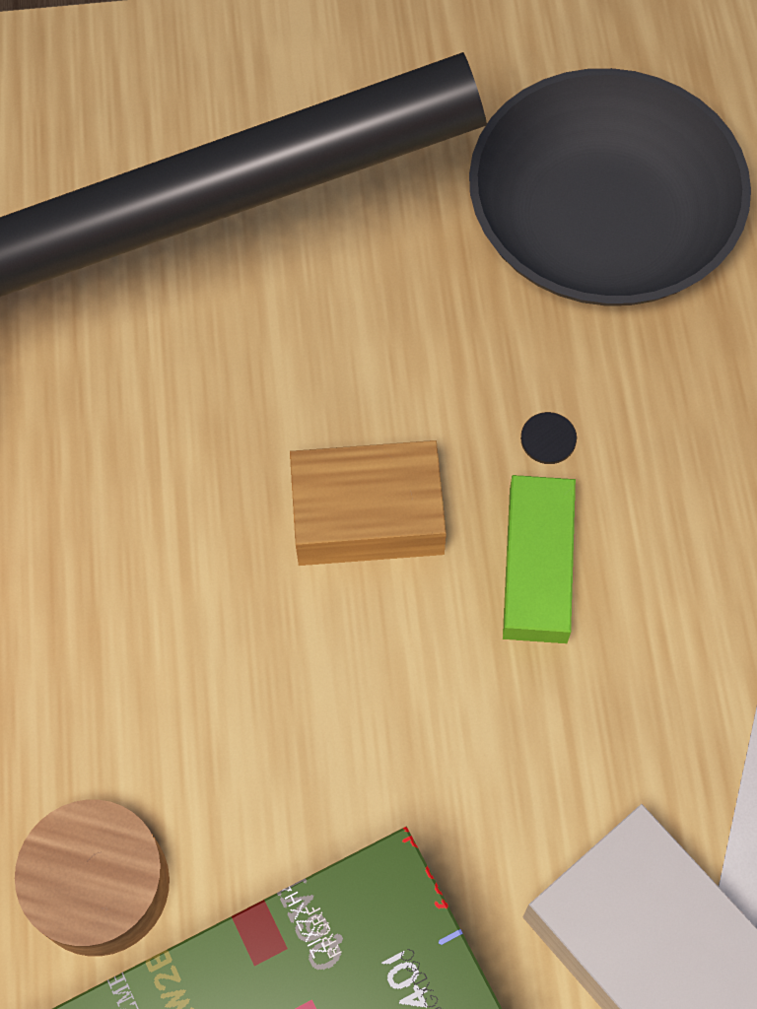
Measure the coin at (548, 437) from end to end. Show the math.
True size ≈ 1.9 cm
Edges: (520, 437), (576, 437)
Size in pixels = 576 - 520 = 56 px
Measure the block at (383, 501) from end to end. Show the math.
True size ≈ 4.8 cm
Edges: (292, 508), (442, 497)
Size in pixels = sqrt((442 - 292)^2 + (508 - 497)^2) = 150 px
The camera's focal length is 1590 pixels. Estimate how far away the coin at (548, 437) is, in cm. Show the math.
Distance = focal length * true size / size in pixels = 1590 * 1.9 / 56 = 53.9 cm
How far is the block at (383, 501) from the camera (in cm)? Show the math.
Distance = focal length * true size / size in pixels = 1590 * 4.8 / 150 = 50.9 cm
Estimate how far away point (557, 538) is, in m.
0.513
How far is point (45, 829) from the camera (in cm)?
46.8
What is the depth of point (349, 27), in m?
0.611
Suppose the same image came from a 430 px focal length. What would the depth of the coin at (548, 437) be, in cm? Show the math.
Distance = focal length * true size / size in pixels = 430 * 1.9 / 56 = 14.6 cm
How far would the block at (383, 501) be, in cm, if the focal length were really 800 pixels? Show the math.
Distance = focal length * true size / size in pixels = 800 * 4.8 / 150 = 25.6 cm
